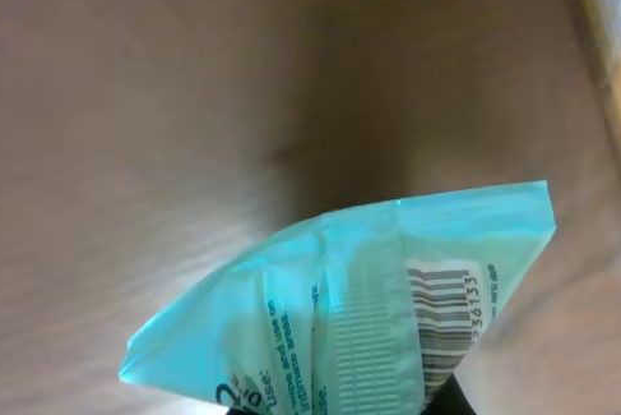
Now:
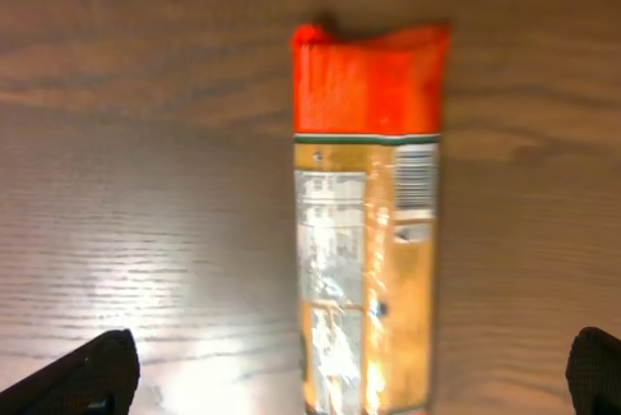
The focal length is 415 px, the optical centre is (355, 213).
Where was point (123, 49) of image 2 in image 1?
out of view
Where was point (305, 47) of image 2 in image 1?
out of view
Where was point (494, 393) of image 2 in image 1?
out of view
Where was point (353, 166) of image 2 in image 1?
out of view
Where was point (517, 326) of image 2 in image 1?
out of view
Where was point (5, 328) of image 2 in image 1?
[65, 371]
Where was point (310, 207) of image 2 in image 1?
out of view
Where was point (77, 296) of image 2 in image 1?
[156, 266]
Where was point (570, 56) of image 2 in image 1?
out of view
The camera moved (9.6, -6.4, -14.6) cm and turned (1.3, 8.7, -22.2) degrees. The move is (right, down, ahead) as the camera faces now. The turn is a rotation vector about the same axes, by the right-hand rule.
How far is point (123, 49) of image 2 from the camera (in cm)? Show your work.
Same point in image 1: out of view, so can't triangulate
Depth by eye ≈ 24.0 cm
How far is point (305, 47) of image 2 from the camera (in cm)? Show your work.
Same point in image 1: out of view, so can't triangulate
Depth by eye ≈ 22.4 cm
